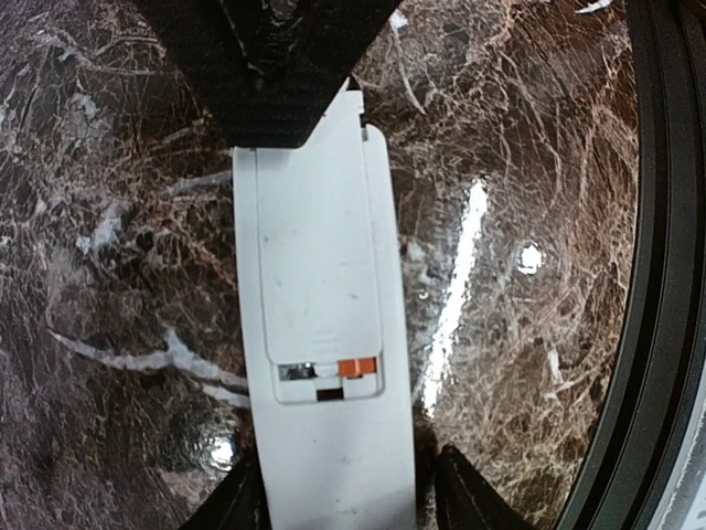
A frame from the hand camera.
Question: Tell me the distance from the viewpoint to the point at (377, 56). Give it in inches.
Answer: 4.2 inches

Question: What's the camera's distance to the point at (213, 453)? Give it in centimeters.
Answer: 9.5 centimeters

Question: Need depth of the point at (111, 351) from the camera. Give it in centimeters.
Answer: 9.6 centimeters

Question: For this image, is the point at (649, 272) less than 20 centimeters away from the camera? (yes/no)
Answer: yes

